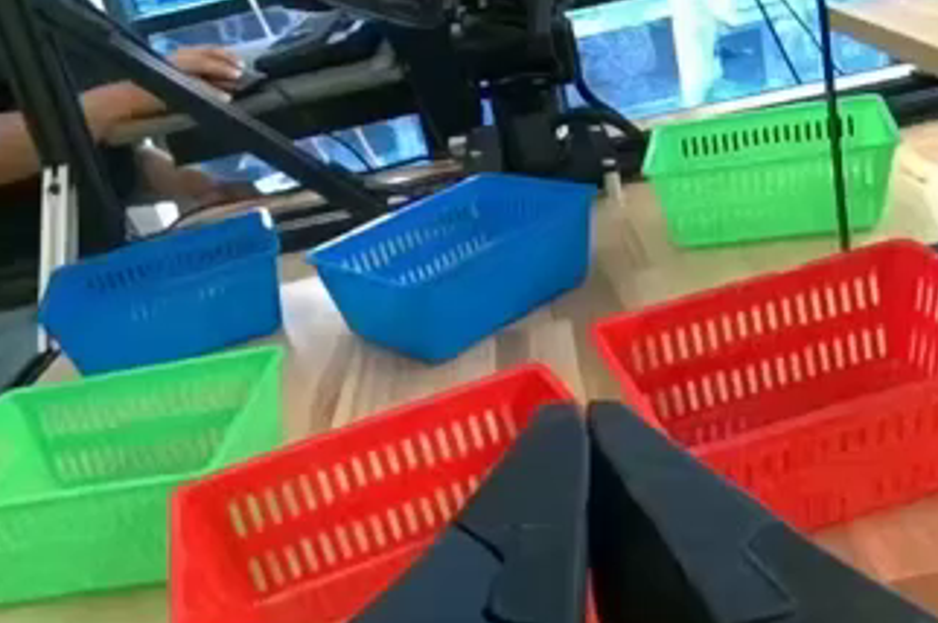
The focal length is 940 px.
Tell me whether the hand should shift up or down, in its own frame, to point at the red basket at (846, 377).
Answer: down
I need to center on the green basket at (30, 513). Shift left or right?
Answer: left
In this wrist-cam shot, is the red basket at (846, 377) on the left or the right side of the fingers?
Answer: right
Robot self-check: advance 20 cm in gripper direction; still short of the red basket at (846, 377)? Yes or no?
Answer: yes
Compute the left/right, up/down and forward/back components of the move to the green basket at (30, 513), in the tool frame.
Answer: left by 19.9 cm, then down by 16.6 cm, then forward by 22.5 cm
